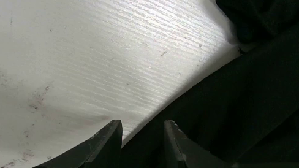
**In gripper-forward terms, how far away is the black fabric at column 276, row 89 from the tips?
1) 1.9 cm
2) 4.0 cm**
2) 4.0 cm

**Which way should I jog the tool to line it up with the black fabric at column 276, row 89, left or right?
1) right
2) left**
1) right

